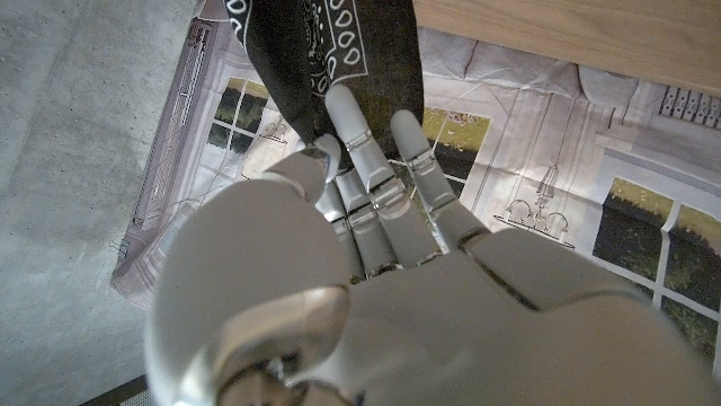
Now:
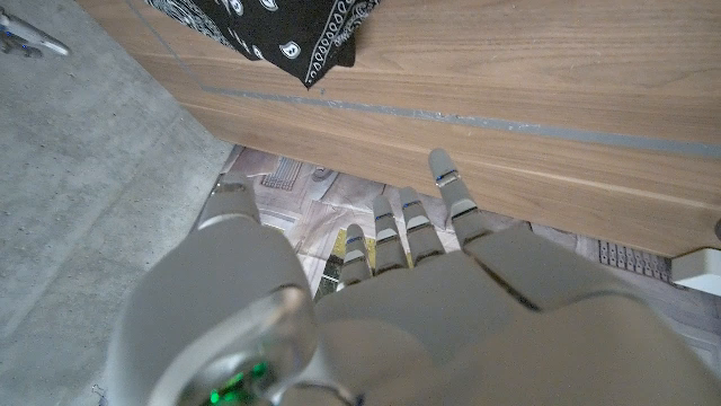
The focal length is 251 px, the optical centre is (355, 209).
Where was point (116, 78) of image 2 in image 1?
out of view
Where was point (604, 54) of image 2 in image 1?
out of view
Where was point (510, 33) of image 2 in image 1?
out of view
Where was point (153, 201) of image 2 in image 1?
[118, 51]
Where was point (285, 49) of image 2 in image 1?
out of view
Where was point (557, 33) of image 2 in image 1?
out of view
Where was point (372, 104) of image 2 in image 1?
out of view
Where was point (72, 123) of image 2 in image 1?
out of view
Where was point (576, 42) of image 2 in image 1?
out of view
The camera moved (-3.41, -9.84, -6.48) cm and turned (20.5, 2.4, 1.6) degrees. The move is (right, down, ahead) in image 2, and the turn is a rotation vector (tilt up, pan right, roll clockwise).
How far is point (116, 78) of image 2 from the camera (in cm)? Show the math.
In image 1: out of view, so can't triangulate
Estimated depth ≈ 69.4 cm
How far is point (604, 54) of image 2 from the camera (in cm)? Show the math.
In image 1: out of view, so can't triangulate
Estimated depth ≈ 26.4 cm
